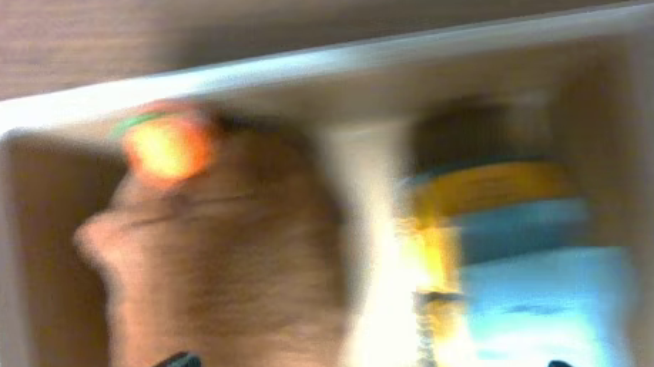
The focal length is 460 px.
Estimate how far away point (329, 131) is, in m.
0.211
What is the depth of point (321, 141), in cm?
21.5
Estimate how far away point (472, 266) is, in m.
0.141
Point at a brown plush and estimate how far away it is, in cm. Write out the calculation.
Location: (214, 249)
Endpoints: (111, 335), (343, 276)
Apparent size = √((343 - 111)² + (335 - 276)²) = 239 px
True size ≈ 6.8 cm
Distance = focal length × true size / apparent size = 460 × 6.8 / 239 = 13.1 cm
